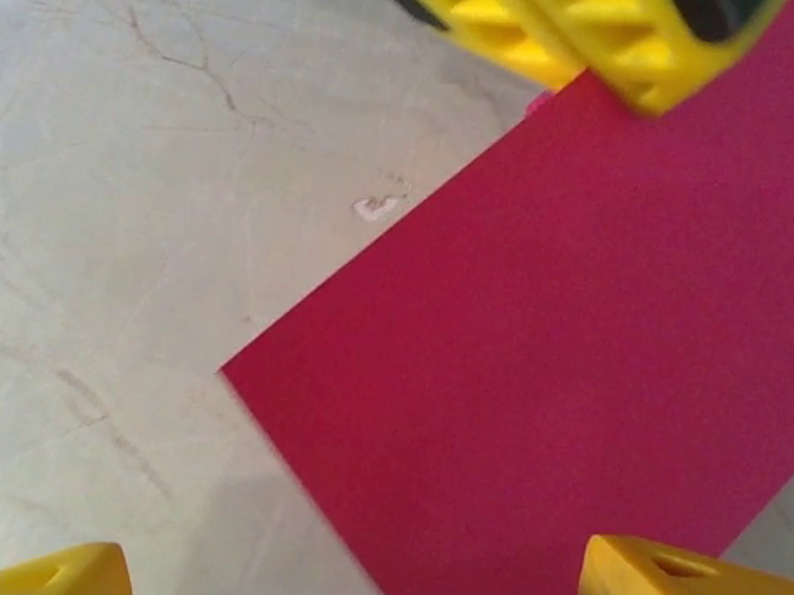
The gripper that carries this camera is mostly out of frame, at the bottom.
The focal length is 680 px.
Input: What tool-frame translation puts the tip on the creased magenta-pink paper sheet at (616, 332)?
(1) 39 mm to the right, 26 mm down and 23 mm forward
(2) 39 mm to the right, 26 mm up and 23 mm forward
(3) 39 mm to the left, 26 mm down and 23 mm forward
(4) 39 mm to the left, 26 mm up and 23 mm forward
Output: (2) 39 mm to the right, 26 mm up and 23 mm forward
